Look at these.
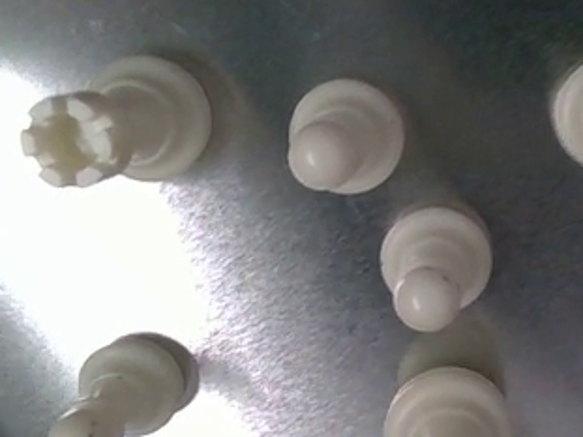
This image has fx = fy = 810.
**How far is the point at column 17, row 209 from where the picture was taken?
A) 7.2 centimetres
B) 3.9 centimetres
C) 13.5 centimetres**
C

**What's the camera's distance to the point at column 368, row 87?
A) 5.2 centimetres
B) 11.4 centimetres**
B

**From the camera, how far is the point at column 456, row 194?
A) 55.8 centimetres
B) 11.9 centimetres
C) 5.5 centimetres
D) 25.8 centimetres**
B

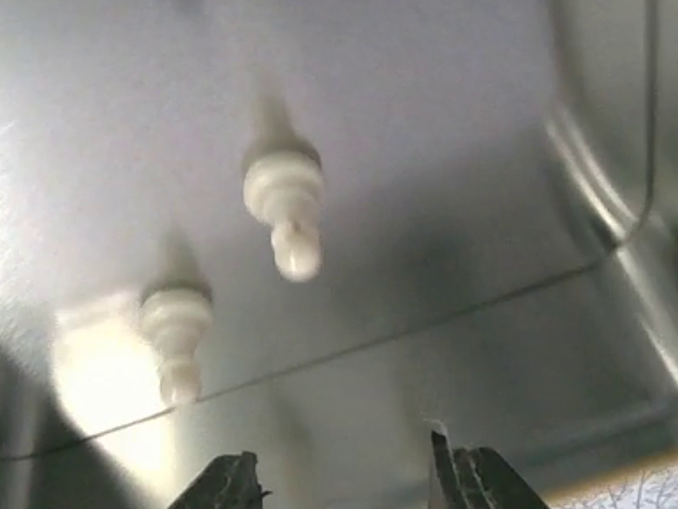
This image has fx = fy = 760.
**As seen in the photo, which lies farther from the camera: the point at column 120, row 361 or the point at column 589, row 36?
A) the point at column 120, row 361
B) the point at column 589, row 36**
A

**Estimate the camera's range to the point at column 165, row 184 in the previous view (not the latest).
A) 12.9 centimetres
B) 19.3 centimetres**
A

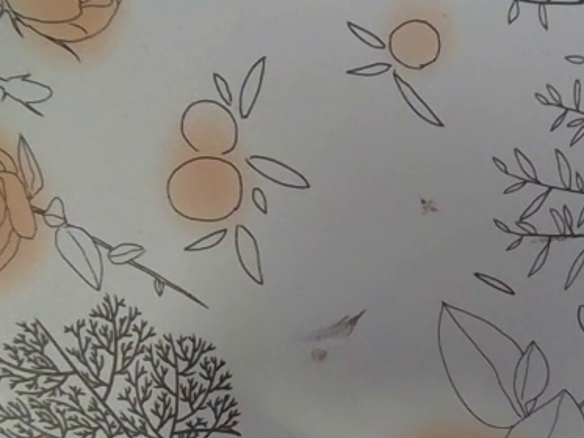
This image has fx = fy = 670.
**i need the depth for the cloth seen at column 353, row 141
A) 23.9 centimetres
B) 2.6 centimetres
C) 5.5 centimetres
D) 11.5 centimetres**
D

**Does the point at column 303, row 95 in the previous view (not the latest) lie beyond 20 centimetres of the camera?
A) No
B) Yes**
A

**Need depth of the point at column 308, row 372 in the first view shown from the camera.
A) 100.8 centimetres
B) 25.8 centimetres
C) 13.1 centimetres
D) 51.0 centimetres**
C

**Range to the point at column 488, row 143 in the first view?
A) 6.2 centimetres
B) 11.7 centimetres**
B

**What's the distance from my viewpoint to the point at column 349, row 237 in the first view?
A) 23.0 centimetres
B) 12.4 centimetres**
B

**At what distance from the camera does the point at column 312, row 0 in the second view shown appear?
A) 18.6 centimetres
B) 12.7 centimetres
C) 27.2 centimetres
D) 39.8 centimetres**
B

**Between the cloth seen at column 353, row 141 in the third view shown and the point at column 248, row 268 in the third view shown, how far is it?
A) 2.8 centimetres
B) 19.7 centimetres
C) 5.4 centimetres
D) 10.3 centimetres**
A

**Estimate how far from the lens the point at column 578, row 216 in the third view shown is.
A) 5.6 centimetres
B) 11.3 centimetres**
B

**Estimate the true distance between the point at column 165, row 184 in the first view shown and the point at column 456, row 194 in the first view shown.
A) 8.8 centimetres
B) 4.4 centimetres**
B

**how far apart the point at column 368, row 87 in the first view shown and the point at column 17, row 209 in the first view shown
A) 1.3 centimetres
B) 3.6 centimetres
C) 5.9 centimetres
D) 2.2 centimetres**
C

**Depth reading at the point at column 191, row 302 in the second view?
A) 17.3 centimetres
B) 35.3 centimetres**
A

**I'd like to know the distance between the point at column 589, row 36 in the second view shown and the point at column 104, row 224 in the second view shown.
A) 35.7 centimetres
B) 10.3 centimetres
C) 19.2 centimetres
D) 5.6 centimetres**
B

